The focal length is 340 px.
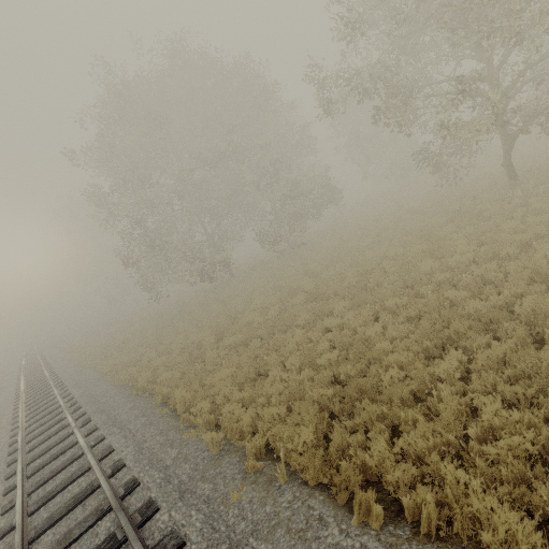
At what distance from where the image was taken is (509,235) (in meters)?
9.76

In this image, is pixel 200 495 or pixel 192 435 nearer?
pixel 200 495

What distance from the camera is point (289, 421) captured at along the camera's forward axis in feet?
23.0

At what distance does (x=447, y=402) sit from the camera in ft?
18.3

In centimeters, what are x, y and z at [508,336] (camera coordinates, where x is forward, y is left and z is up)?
(638, -459, -122)

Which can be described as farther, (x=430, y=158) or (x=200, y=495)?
(x=430, y=158)

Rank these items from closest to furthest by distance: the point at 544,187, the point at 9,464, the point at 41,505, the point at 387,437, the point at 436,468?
1. the point at 436,468
2. the point at 387,437
3. the point at 41,505
4. the point at 9,464
5. the point at 544,187

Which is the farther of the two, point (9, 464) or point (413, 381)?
point (9, 464)

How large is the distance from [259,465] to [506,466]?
3785 millimetres

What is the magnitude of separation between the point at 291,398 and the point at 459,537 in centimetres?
445

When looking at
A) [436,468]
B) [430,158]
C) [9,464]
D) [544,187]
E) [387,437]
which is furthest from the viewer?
[430,158]

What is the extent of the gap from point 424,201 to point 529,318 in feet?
58.3

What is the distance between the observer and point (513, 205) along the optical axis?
505 inches

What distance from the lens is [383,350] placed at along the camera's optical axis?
7.94 m

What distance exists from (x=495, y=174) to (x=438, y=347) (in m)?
18.1

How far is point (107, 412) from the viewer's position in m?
12.4

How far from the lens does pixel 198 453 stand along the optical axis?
730 centimetres

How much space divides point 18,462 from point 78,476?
3862 mm

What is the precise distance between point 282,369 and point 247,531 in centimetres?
489

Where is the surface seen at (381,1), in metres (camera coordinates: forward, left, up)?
(12.81, -4.10, 10.33)

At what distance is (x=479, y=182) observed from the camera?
1987 cm

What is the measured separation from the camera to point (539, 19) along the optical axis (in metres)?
9.69
